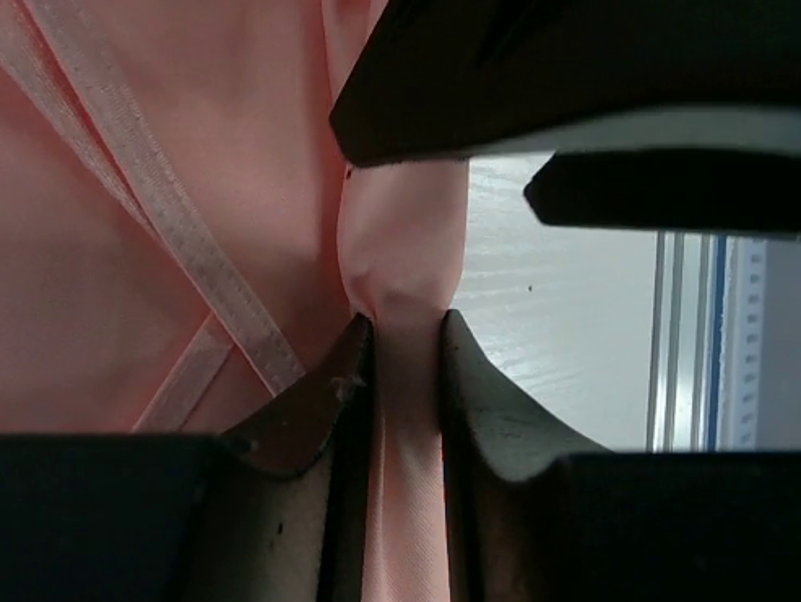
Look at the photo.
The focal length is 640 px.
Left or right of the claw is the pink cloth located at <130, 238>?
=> Left
